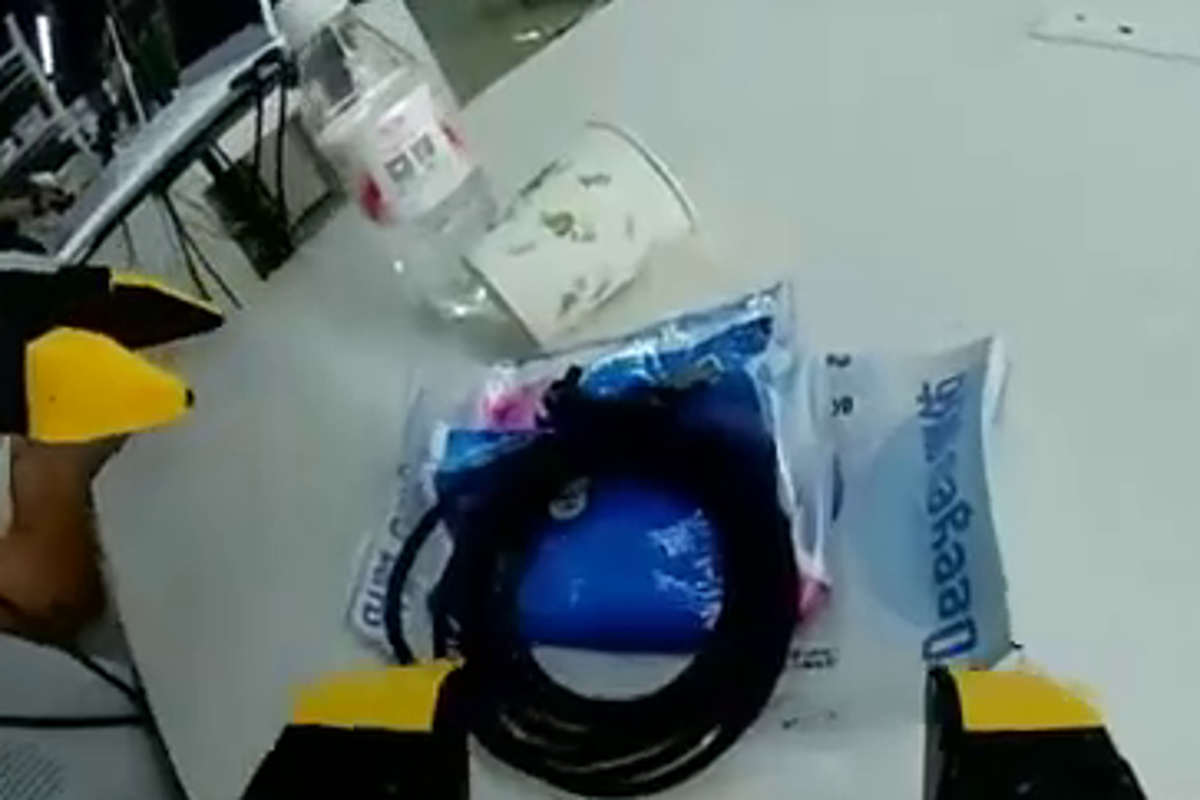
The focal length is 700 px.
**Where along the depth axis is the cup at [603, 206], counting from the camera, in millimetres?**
260

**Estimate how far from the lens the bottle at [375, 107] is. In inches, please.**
10.0

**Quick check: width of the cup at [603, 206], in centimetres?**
5.5

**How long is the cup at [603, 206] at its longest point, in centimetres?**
7.9

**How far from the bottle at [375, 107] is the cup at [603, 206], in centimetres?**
10.6

